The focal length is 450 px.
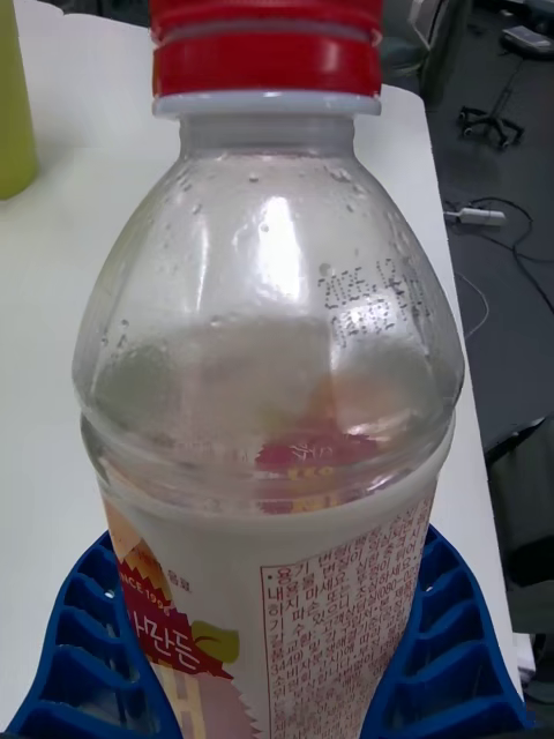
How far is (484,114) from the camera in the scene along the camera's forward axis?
272.0 cm

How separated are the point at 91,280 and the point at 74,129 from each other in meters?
0.25

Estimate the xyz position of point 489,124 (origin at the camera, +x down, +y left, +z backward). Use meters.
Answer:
(-1.480, -1.281, -2.684)

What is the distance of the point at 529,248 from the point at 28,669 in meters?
2.32

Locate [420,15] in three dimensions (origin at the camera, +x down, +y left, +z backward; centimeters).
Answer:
(-170.3, -69.5, -214.8)

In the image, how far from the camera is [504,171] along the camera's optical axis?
2.45m

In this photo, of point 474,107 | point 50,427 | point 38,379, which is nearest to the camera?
point 50,427

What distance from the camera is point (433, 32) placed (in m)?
2.22

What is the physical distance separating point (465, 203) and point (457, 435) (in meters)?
2.21

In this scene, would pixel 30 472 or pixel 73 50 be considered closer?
pixel 30 472

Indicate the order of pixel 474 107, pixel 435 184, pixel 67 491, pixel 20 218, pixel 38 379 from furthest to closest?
pixel 474 107
pixel 435 184
pixel 20 218
pixel 38 379
pixel 67 491

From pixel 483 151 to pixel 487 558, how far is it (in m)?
2.86

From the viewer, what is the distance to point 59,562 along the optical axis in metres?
0.24

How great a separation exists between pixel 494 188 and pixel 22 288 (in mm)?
2530

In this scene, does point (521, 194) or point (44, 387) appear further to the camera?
point (521, 194)

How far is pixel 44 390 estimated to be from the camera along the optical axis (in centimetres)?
30.2

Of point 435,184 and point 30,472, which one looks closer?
point 30,472

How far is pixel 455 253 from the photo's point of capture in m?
1.94

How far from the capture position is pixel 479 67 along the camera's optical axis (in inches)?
132.32

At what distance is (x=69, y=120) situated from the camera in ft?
1.70

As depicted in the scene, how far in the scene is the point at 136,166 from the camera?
0.48 metres

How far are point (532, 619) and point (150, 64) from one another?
835 mm

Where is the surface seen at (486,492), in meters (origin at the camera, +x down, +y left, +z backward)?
(0.082, -0.144, -0.308)
